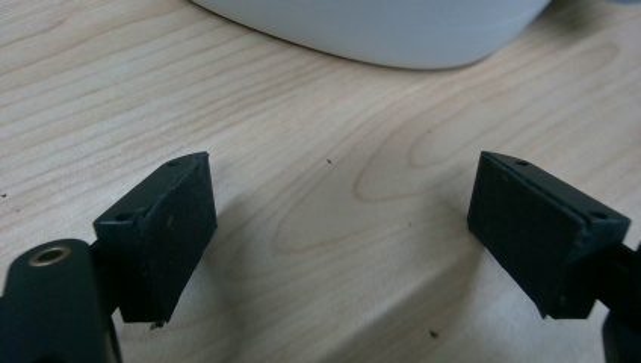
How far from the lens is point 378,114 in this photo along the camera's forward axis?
0.120 metres

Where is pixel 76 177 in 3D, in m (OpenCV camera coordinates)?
(-0.082, -0.001, 0.109)

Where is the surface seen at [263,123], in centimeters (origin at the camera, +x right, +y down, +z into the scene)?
(-2.0, -2.1, 11.8)

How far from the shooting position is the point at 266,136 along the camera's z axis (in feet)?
0.381

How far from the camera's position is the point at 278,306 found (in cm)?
9.3

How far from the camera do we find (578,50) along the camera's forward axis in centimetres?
13.4

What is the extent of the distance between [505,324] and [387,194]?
49 mm

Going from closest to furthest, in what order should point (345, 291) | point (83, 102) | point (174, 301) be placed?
point (174, 301) → point (345, 291) → point (83, 102)

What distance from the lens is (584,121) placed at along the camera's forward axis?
4.69 inches

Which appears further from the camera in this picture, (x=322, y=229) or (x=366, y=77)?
(x=366, y=77)

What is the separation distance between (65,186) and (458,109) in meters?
0.139

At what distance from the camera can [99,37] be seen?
135 mm

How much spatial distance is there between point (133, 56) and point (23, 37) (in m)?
0.049

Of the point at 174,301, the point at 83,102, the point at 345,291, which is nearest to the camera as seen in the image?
the point at 174,301

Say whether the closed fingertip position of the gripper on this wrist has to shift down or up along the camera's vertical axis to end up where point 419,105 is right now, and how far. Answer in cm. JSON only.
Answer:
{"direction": "up", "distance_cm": 3.0}

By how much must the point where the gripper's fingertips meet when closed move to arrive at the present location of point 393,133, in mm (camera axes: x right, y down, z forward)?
(16, -19, 5)

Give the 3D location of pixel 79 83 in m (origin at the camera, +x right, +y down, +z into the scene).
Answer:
(-0.093, -0.038, 0.125)

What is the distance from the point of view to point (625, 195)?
107 mm

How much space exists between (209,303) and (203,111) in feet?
0.221

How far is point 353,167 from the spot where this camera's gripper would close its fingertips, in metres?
0.007

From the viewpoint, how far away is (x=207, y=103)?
12.2 centimetres

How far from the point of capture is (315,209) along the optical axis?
105 mm

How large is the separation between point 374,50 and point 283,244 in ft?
0.248

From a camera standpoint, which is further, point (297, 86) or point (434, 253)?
point (297, 86)

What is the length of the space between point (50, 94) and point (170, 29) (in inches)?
2.03

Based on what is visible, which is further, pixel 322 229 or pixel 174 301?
pixel 322 229

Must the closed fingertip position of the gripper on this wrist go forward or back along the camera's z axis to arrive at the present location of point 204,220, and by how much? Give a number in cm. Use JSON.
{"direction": "back", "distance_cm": 2.5}
